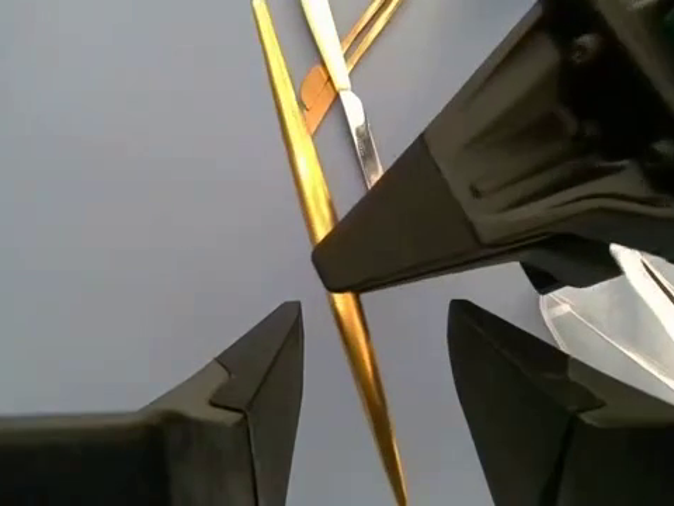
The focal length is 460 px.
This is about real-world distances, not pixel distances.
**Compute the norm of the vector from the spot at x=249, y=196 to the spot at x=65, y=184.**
The distance is about 0.099 m.

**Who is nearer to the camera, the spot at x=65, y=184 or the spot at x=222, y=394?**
the spot at x=222, y=394

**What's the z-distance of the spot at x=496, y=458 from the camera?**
I'd say 0.081 m.

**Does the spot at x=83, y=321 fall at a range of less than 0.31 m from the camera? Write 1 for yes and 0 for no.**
1

